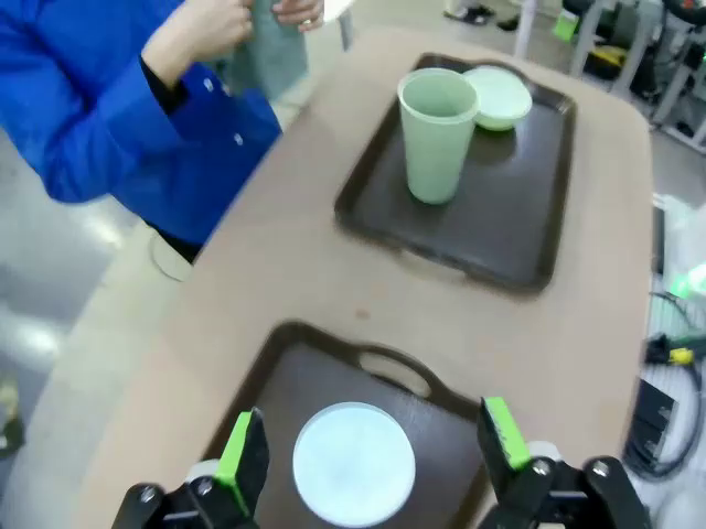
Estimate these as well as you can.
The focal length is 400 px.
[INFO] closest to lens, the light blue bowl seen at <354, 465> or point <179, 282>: the light blue bowl seen at <354, 465>
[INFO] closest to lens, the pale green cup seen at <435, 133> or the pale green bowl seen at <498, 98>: the pale green cup
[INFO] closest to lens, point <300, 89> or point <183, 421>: point <183, 421>
